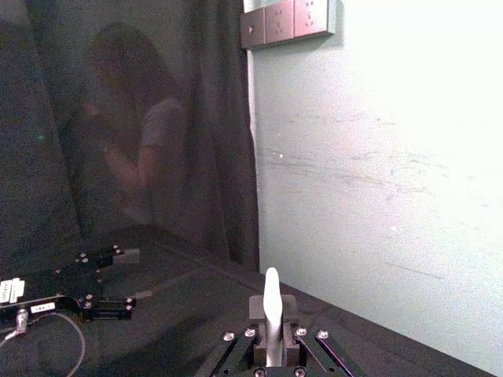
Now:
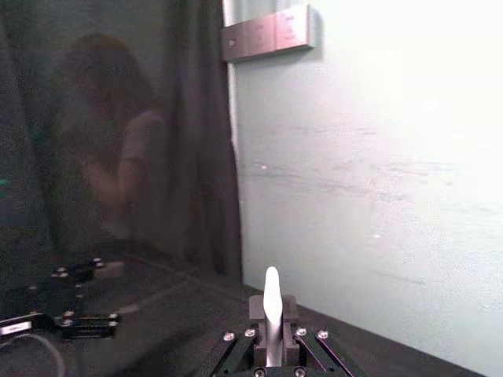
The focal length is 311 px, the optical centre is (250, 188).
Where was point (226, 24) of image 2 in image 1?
[246, 10]
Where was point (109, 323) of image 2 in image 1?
[126, 307]
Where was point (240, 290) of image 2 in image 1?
[254, 278]
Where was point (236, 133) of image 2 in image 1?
[254, 121]
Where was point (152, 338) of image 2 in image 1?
[166, 321]
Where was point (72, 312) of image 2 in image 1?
[92, 296]
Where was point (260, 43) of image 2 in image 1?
[279, 30]
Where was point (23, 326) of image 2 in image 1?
[49, 306]
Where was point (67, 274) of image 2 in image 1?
[88, 260]
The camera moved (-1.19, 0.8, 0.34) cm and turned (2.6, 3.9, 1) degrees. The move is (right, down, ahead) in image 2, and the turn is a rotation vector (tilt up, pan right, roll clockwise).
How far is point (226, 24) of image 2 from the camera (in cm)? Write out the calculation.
Match in image 1: (246, 10)
Lens distortion: small
Corrected for the turn = (246, 10) rotated by (-2.6, -3.9, -1) degrees = (222, 28)
Shift in x = 222 - 226 = -4 px, too small to triangulate
Estimated depth ≈ 85.0 cm
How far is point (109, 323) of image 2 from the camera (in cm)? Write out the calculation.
Match in image 1: (126, 307)
Lens distortion: small
Corrected for the turn = (126, 307) rotated by (-2.6, -3.9, -1) degrees = (100, 330)
Shift in x = 100 - 109 = -9 px, too small to triangulate
Estimated depth ≈ 32.1 cm
